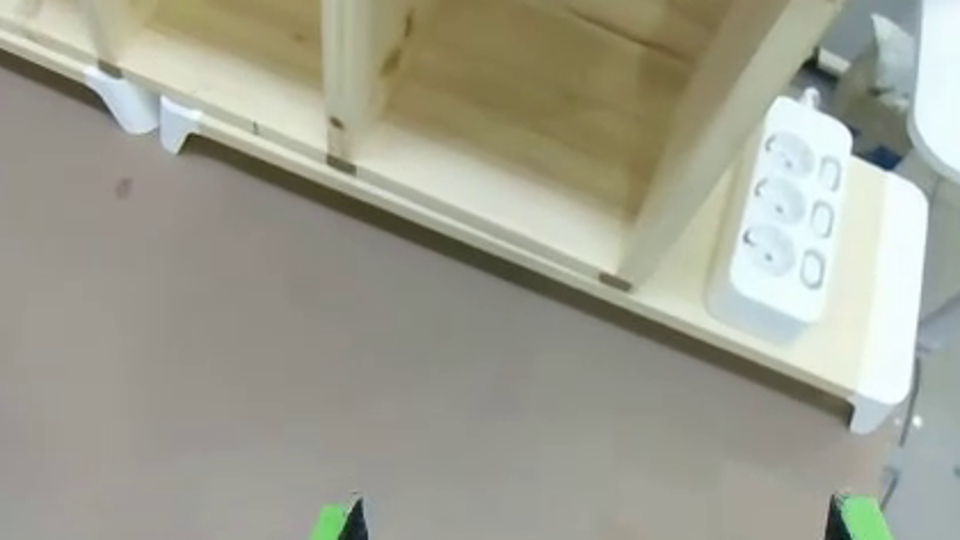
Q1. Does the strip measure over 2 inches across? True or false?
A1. True

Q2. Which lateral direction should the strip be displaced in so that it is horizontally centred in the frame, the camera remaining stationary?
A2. Left

